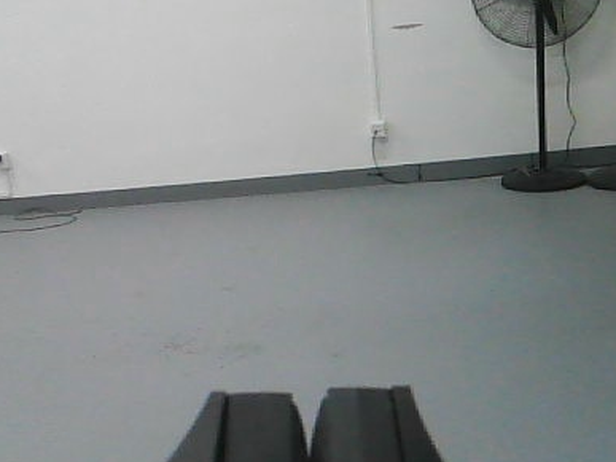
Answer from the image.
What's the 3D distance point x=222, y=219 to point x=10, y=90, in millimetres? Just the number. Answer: 1343
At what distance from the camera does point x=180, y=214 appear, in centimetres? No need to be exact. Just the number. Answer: 399
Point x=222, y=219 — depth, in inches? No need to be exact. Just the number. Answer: 150
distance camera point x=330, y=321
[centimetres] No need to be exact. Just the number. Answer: 251
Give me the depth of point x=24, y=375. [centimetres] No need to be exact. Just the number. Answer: 235
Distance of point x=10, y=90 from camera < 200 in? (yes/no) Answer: yes
